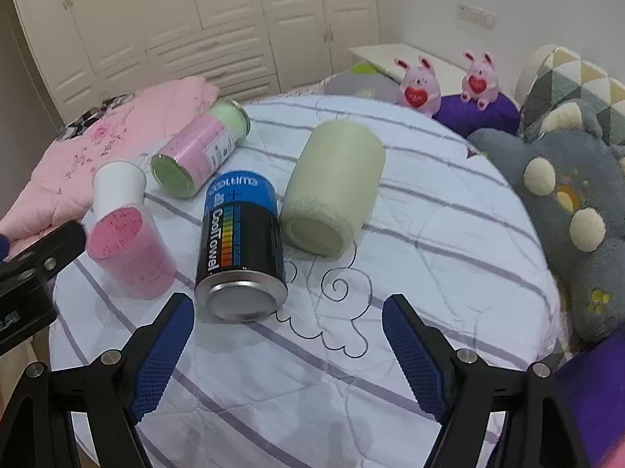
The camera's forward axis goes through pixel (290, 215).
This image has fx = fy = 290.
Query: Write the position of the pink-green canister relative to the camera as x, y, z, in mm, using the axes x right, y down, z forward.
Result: (-105, -65, 296)
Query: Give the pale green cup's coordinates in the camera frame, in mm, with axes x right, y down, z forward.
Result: (31, -17, 209)
